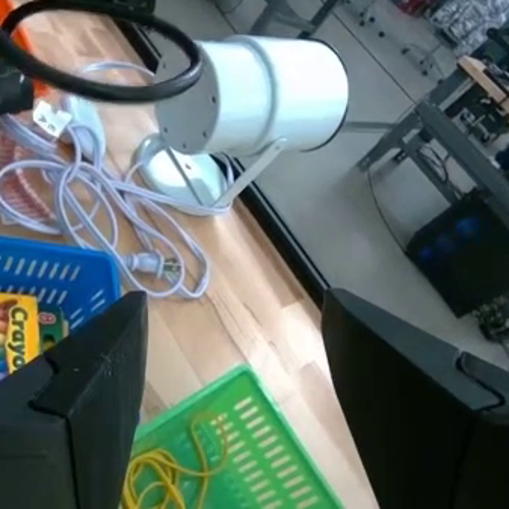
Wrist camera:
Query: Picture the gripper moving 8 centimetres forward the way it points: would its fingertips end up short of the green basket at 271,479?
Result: Yes.
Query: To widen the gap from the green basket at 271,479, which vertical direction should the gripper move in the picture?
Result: Up.
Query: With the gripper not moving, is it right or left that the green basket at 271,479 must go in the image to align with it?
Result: Left.
